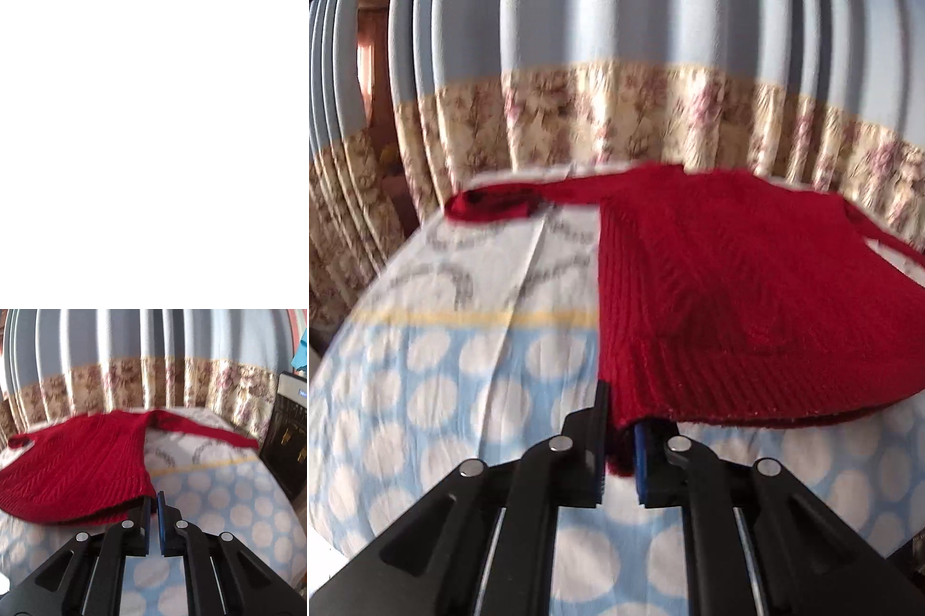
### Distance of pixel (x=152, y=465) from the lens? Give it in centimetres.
31.4

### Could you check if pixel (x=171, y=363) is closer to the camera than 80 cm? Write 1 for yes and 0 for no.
1

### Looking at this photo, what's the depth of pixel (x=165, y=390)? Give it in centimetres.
71.1

